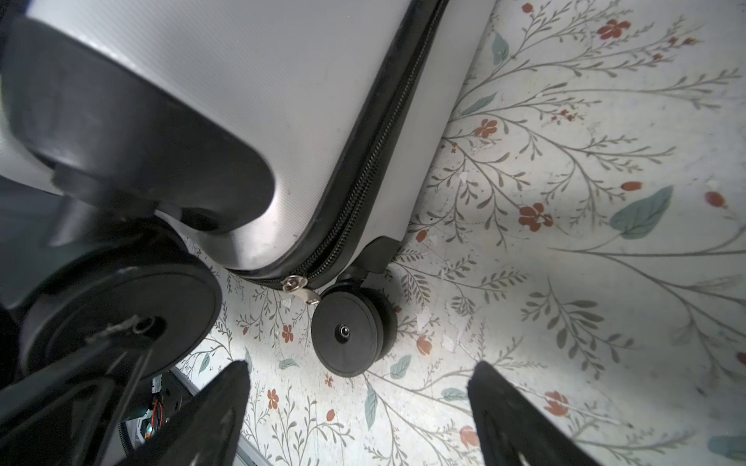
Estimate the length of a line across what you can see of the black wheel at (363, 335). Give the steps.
Real span ≈ 6.6 cm
Opposite edges: (312, 318), (392, 345)
Span in the image = √((392 - 312)² + (345 - 318)²) = 84 px
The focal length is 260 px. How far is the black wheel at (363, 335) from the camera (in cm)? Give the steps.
Depth = focal length · real span / span in the image = 260 · 6.6 / 84 = 20.4 cm
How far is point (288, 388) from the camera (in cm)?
26.7
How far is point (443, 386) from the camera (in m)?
0.186
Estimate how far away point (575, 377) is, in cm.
14.8
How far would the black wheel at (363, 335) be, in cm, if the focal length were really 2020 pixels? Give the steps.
Depth = focal length · real span / span in the image = 2020 · 6.6 / 84 = 158.7 cm
